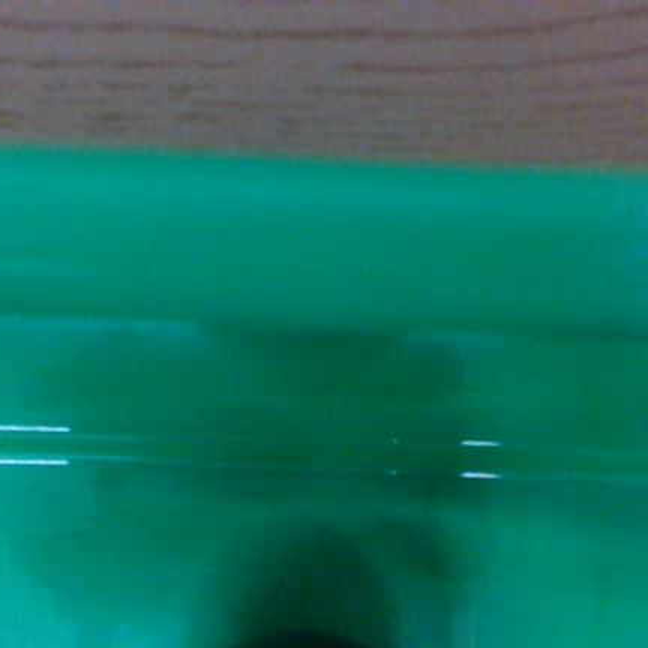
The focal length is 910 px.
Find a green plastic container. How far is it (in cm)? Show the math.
Position in the image: (132, 413)
Endpoints: (263, 161), (263, 632)
Size in pixels = 632 - 161 = 471 px
Physical size ~ 9.7 cm
Depth = focal length * physical size / size in pixels = 910 * 9.7 / 471 = 18.7 cm
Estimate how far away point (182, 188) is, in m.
0.191
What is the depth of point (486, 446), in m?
0.190
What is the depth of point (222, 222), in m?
0.190
